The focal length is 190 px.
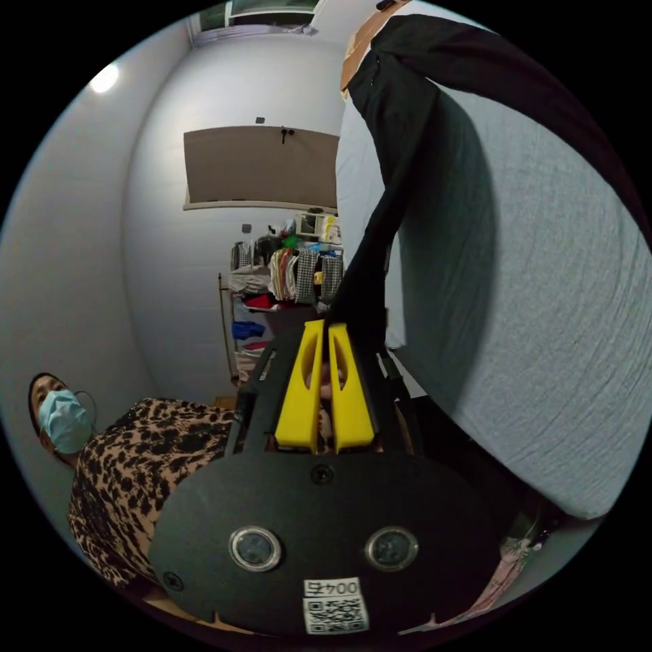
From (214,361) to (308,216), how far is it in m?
2.54

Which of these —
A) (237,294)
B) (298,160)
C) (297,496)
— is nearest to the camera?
(297,496)

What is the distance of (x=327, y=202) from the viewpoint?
7.260 feet

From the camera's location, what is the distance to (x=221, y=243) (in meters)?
2.21

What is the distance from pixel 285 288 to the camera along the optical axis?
1.88 meters

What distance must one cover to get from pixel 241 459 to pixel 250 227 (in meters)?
2.81

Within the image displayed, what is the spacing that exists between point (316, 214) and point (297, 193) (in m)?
0.47

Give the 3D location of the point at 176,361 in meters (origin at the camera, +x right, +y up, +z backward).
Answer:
(-2.521, -0.492, -2.550)

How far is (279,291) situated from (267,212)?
4.096ft

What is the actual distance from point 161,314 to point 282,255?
2.21m

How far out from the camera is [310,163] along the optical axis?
1.70 meters

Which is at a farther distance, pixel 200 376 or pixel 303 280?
pixel 200 376

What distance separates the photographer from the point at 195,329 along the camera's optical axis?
250.3 centimetres

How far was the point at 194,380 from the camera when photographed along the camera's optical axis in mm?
2736

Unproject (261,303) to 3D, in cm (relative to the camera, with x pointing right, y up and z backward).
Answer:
(-81.7, 33.9, -221.9)

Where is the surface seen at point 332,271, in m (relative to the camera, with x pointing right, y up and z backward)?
(0.034, 0.520, -1.592)

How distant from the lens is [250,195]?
1964 mm

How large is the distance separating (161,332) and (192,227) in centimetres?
166.9

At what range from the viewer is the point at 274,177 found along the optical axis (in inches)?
70.75

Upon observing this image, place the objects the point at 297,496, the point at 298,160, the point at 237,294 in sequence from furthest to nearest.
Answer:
the point at 237,294 > the point at 298,160 > the point at 297,496

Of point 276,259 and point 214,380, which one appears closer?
point 276,259

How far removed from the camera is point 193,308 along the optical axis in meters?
2.40

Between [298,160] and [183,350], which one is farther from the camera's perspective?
[183,350]
